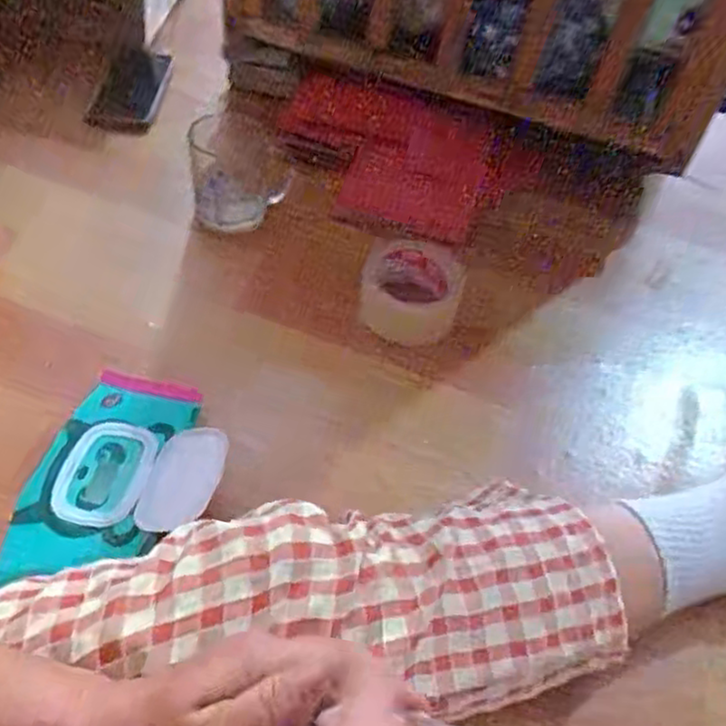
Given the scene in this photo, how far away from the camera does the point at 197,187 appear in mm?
743

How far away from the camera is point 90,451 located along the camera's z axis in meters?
0.53

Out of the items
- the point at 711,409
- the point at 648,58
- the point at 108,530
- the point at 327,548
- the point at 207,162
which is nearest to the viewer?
the point at 327,548

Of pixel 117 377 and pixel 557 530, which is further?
pixel 117 377

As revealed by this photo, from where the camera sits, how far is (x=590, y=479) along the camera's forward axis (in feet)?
1.92

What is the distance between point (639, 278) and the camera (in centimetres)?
75.3

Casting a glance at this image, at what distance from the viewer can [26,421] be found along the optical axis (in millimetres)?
593

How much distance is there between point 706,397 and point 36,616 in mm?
586

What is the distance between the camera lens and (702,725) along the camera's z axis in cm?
47.8

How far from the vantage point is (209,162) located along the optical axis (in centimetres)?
72.0

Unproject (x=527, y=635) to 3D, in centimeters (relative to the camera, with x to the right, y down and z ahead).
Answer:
(9.8, 16.3, 41.9)

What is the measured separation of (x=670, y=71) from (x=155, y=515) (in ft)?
1.77

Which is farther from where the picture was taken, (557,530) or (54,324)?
(54,324)

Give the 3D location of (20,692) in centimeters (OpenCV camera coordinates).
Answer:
(-14.1, 13.6, 28.8)

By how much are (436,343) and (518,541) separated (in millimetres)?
266

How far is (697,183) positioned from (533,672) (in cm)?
66.5

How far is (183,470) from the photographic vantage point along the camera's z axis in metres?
0.51

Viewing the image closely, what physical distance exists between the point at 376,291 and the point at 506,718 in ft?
1.33

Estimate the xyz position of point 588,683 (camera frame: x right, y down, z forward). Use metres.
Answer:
(0.156, 0.221, 0.484)

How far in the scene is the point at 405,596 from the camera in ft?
1.30

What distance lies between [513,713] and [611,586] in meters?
0.10

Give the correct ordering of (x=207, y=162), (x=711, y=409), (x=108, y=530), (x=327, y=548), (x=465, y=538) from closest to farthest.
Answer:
1. (x=327, y=548)
2. (x=465, y=538)
3. (x=108, y=530)
4. (x=711, y=409)
5. (x=207, y=162)

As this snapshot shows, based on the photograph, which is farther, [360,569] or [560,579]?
[560,579]
